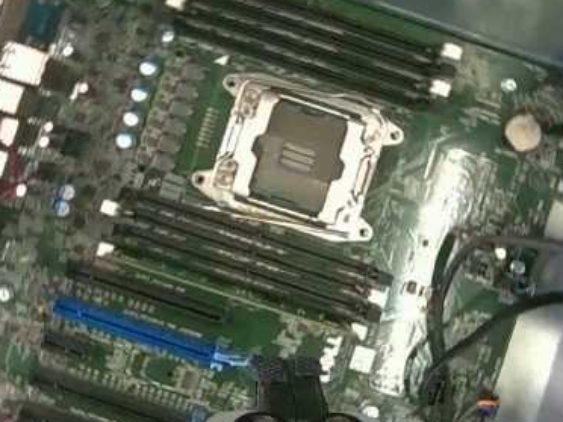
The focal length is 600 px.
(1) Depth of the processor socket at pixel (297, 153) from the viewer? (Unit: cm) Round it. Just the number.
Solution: 33
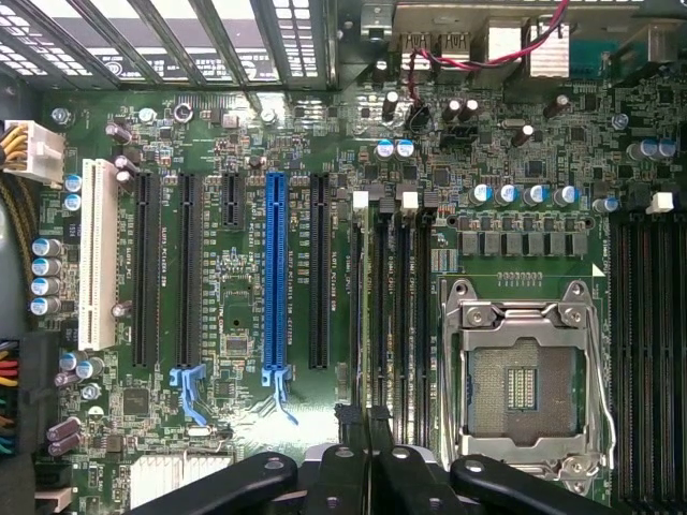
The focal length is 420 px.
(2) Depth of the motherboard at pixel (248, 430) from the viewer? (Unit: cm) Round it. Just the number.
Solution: 20
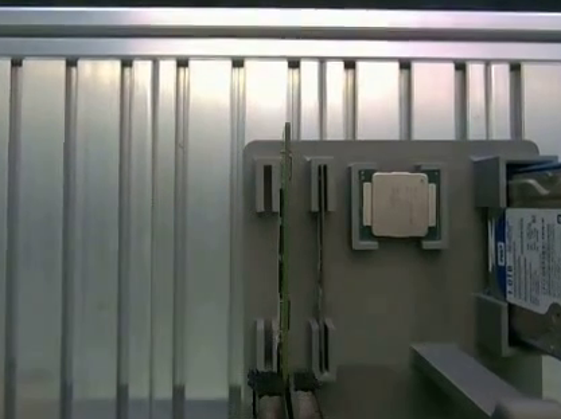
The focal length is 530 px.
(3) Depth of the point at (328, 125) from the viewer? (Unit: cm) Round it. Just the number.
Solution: 38
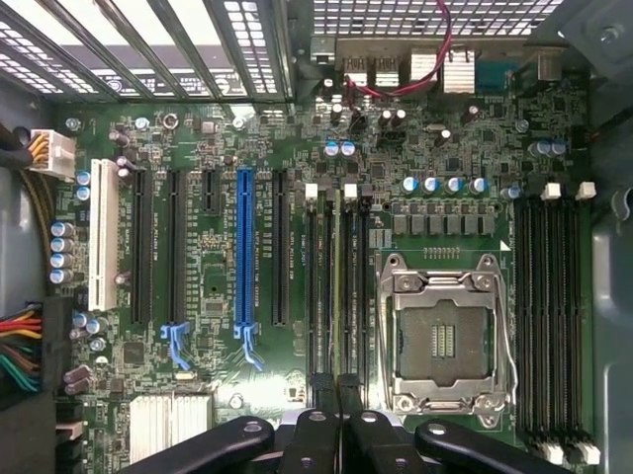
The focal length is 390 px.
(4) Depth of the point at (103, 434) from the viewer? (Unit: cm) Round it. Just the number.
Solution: 23
